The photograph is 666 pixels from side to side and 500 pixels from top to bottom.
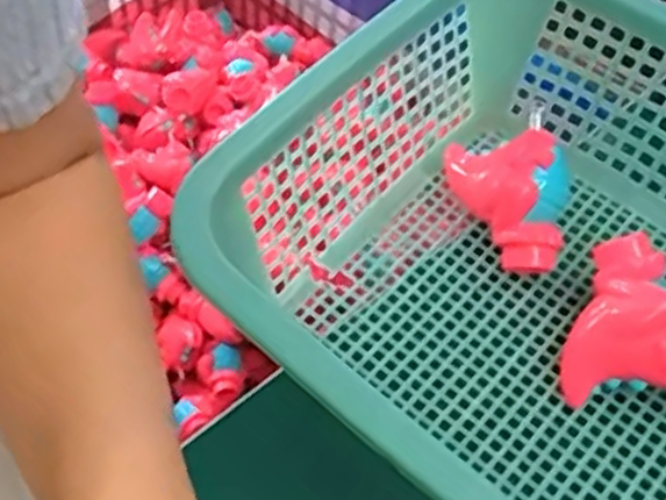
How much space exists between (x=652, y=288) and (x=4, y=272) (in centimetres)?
27.0

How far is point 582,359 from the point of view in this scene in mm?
403

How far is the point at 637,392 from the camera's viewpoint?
0.41 meters

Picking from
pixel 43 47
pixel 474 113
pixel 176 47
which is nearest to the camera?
pixel 43 47

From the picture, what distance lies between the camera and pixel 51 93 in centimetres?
31.2

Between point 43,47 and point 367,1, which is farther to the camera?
point 367,1

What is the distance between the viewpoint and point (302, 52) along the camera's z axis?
3.681 ft

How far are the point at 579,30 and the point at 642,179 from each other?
8.6cm

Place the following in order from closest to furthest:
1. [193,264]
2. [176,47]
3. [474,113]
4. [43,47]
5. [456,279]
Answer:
[43,47] < [193,264] < [456,279] < [474,113] < [176,47]

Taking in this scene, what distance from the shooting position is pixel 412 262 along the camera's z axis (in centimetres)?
44.9

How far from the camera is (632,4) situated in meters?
0.43

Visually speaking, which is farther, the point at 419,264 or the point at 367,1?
the point at 367,1

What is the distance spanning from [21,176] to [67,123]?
3.0 centimetres

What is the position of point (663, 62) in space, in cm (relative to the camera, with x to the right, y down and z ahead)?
(16.1, -9.2, 43.5)

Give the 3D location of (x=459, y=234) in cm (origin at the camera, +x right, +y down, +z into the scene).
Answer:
(6.5, -0.8, 45.4)

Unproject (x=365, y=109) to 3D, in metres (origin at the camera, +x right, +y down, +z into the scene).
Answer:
(0.016, -0.068, 0.427)

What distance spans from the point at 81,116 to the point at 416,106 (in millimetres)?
177

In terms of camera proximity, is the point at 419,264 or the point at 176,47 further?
the point at 176,47

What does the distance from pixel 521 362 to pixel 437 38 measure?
16.6 centimetres

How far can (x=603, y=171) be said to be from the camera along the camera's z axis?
0.48m

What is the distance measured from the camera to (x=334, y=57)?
0.38m

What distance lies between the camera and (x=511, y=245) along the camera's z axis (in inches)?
16.91

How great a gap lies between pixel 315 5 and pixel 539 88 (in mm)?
738
